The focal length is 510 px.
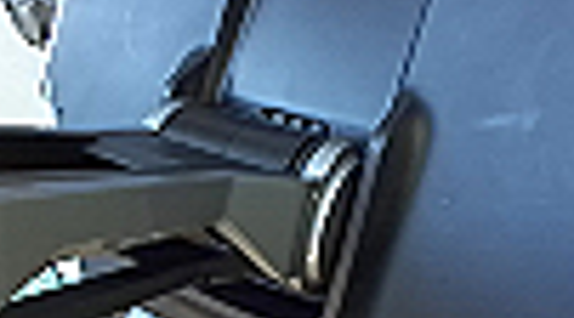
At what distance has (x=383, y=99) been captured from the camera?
45.5cm

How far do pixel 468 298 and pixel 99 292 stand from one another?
27.9 cm

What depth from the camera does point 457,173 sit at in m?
0.407

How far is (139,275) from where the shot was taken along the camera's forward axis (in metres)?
0.276

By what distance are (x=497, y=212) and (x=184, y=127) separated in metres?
0.255

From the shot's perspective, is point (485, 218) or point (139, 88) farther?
point (139, 88)

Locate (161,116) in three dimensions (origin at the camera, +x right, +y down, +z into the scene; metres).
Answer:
(-0.107, -0.036, 0.440)

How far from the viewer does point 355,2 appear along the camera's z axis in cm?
48.7

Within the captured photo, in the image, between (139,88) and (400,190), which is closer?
(400,190)

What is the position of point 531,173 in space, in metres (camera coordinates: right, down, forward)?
(0.184, 0.011, 0.392)

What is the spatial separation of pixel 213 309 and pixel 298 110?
20.4cm

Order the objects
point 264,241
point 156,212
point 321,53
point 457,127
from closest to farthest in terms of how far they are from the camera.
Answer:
point 156,212
point 264,241
point 457,127
point 321,53

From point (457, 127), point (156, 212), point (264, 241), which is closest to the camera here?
point (156, 212)

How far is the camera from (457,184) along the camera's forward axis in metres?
0.406

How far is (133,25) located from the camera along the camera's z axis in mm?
567

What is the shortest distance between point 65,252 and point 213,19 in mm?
379

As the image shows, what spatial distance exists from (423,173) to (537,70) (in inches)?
4.44

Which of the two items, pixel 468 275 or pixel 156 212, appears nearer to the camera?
pixel 156 212

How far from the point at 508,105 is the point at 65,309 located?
0.340 metres

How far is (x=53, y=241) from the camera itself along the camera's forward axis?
0.193 metres

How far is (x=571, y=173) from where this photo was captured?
38.3cm

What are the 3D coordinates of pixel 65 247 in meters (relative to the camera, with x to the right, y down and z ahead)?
(-0.088, 0.035, 0.199)

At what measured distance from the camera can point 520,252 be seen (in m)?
0.388
